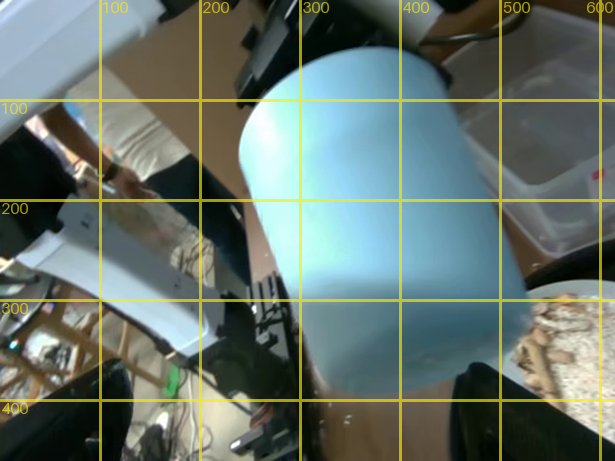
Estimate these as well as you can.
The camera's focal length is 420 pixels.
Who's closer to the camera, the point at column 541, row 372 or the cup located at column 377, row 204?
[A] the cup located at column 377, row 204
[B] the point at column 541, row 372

A

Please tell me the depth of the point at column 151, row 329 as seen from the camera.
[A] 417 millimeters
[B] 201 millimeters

A

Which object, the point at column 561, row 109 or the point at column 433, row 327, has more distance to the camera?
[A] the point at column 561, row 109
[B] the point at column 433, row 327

A

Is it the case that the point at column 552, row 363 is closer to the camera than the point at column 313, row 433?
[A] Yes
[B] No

A

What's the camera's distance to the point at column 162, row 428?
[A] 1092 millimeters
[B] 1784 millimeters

B

